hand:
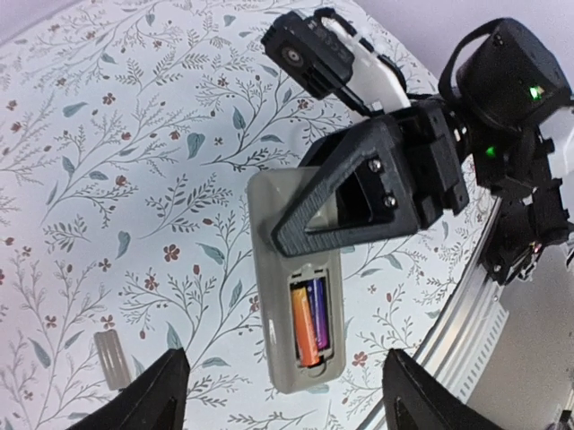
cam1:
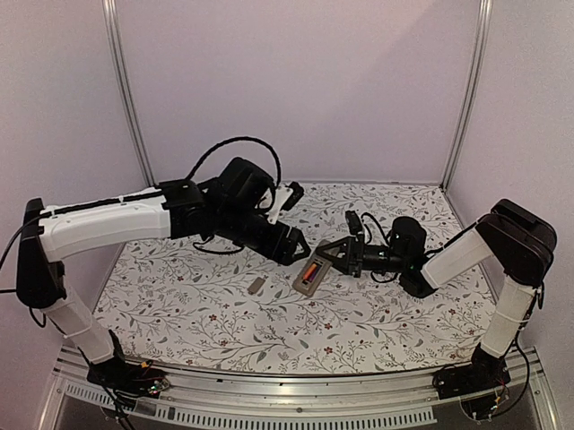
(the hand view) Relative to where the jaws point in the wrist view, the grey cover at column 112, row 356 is 0.135 metres down.
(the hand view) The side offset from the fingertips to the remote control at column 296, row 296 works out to 0.006 metres right.
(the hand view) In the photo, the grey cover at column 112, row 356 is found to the left of the gripper.
